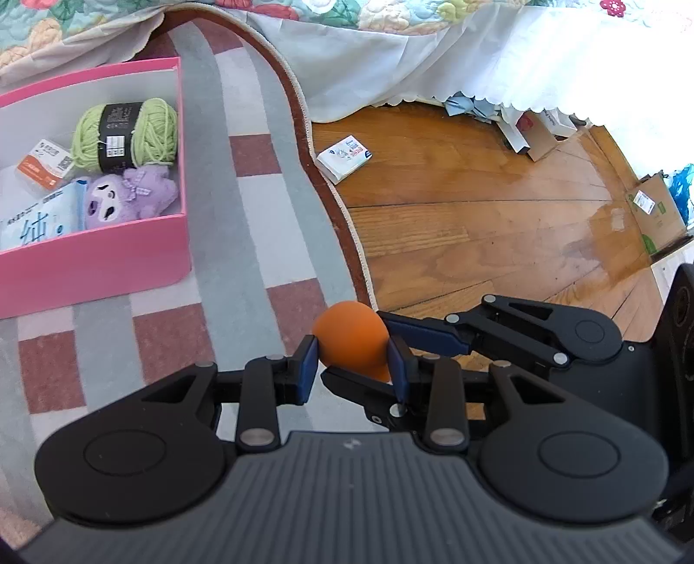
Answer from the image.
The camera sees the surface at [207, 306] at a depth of 275 mm.
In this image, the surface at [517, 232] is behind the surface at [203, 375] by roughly 457 mm.
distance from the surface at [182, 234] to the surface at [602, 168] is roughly 1825 mm
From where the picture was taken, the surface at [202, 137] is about 346 mm away.
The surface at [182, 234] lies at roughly 202 mm from the camera.
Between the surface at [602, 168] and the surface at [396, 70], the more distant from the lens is the surface at [602, 168].
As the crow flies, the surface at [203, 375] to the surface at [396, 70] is 440 mm.
